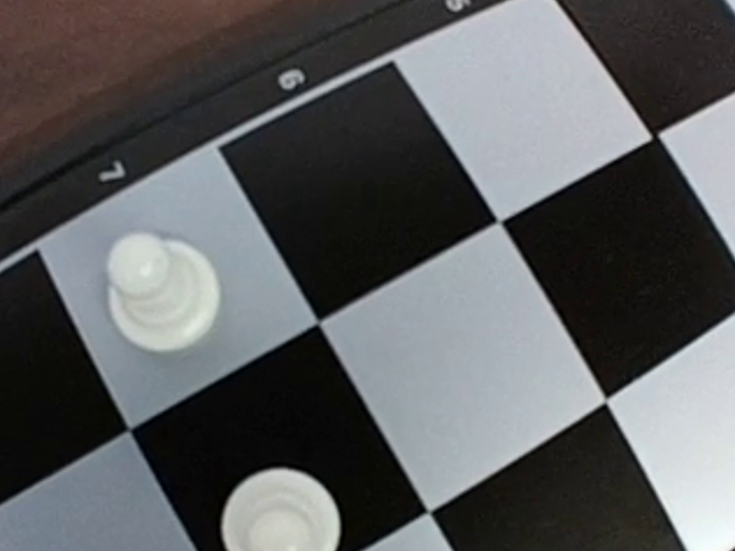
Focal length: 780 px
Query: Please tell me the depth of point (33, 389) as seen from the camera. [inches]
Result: Its depth is about 4.2 in.
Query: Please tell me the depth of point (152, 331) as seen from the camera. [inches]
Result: Its depth is about 4.2 in.
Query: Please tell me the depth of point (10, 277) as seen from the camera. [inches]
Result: Its depth is about 4.4 in.
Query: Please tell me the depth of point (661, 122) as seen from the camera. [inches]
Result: Its depth is about 4.9 in.
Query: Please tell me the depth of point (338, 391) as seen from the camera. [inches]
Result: Its depth is about 4.4 in.
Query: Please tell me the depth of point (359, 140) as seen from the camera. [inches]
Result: Its depth is about 4.7 in.
